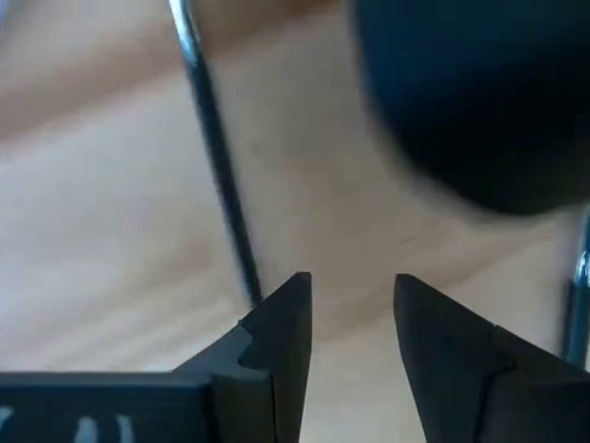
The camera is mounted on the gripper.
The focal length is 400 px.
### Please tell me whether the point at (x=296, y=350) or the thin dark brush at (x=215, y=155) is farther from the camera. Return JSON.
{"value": "thin dark brush at (x=215, y=155)"}

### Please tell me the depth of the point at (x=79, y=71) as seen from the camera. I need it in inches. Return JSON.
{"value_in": 4.8}

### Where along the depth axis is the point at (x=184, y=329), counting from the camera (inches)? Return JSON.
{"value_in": 5.3}

